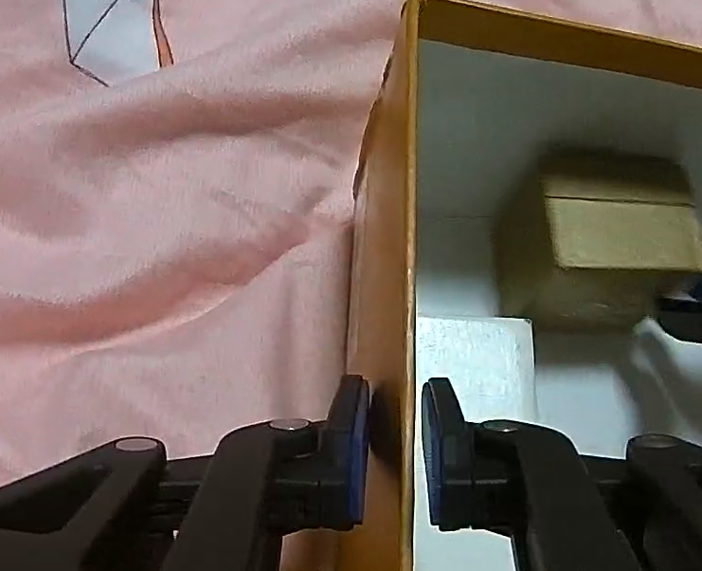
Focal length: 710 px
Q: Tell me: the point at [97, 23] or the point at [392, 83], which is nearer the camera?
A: The point at [392, 83].
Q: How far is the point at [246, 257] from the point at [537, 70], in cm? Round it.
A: 12 centimeters.
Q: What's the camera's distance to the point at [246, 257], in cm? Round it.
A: 26 centimeters.
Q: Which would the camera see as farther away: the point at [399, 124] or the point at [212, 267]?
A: The point at [212, 267].
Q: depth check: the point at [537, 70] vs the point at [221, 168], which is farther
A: The point at [221, 168].
